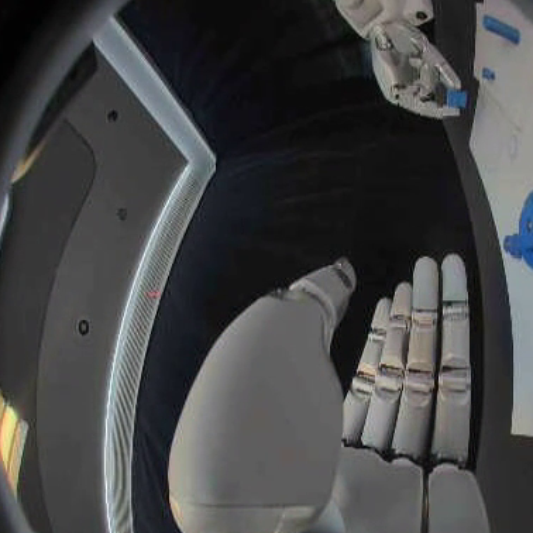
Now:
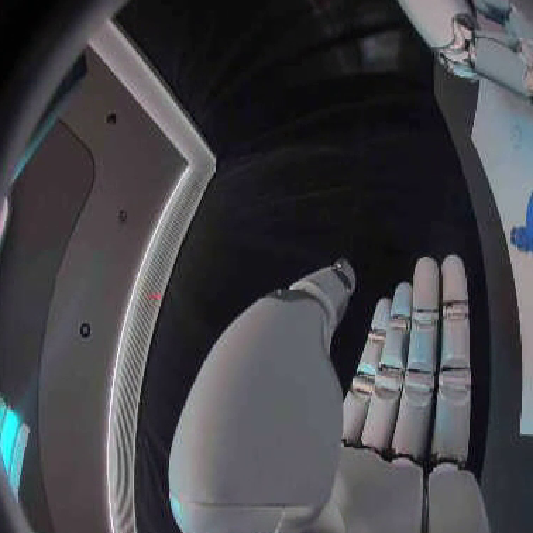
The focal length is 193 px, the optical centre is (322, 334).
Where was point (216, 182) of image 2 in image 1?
[216, 182]
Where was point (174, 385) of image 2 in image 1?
[172, 384]
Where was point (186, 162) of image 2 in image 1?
[186, 161]
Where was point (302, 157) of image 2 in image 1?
[302, 159]
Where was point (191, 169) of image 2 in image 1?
[190, 168]
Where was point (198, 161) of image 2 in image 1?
[198, 160]
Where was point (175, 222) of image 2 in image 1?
[175, 220]
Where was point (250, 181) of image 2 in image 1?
[250, 181]
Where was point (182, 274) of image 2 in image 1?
[181, 272]
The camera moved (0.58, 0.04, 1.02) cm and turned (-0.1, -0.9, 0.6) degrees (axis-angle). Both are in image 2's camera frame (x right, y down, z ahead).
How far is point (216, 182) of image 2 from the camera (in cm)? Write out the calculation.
Same point in image 1: (216, 182)
Lens distortion: too large to triangulate
Depth by eye ≈ 112.6 cm
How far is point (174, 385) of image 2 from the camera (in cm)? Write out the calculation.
Same point in image 1: (172, 384)
Lens distortion: too large to triangulate
Depth by eye ≈ 73.2 cm
